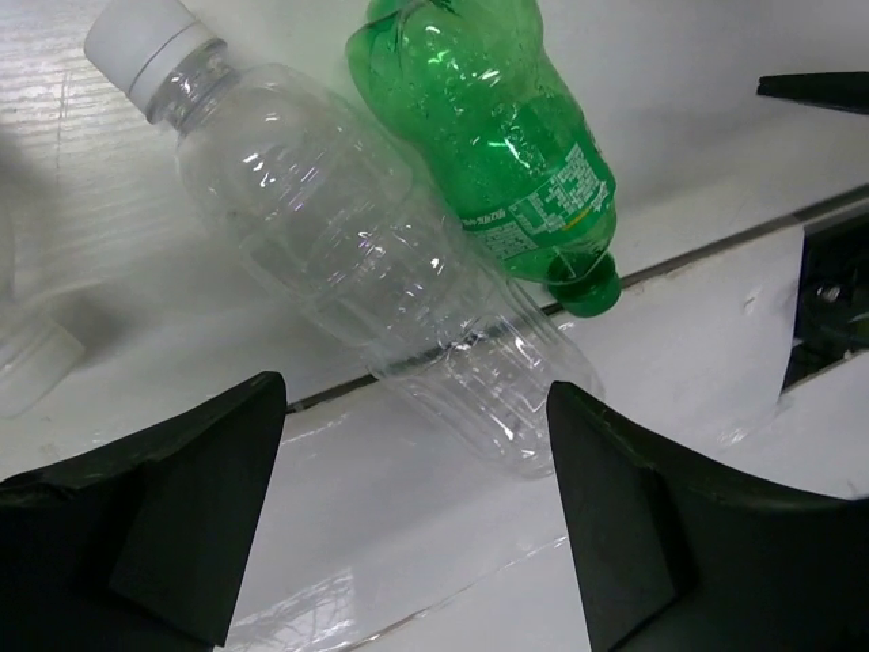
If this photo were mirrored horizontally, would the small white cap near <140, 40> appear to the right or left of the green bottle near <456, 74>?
right
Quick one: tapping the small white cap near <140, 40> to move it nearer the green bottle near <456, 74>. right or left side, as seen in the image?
left
